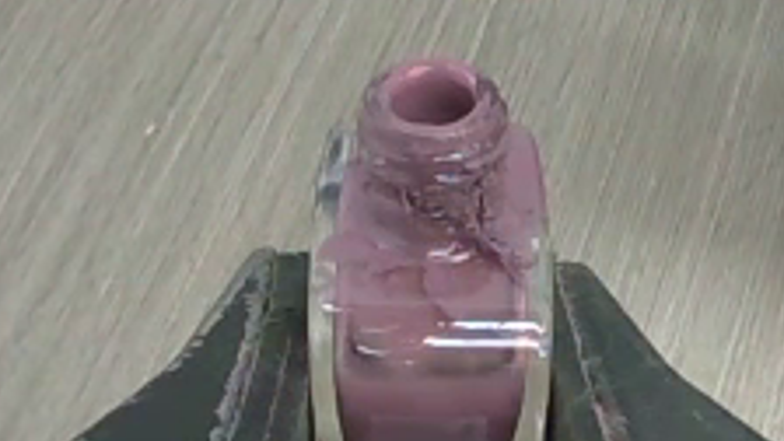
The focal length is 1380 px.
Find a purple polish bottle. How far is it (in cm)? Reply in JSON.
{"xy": [435, 274], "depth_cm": 11.1}
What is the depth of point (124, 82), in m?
0.442
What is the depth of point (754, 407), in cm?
38.9
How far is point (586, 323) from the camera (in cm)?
12.1
